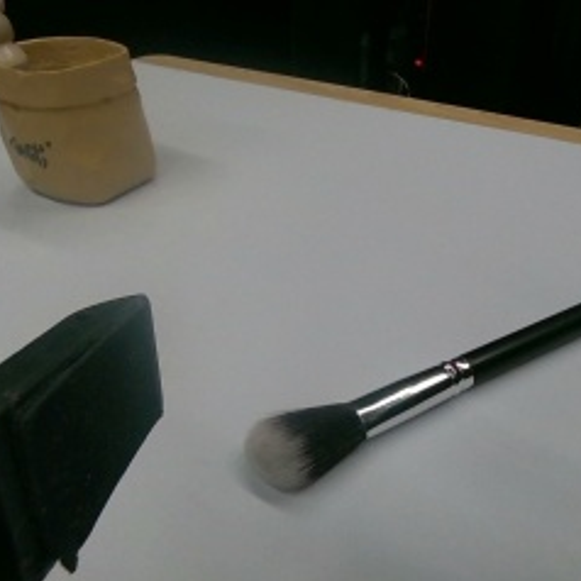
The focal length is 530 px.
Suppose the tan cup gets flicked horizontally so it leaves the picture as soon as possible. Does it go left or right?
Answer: left
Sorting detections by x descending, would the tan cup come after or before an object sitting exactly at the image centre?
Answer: after
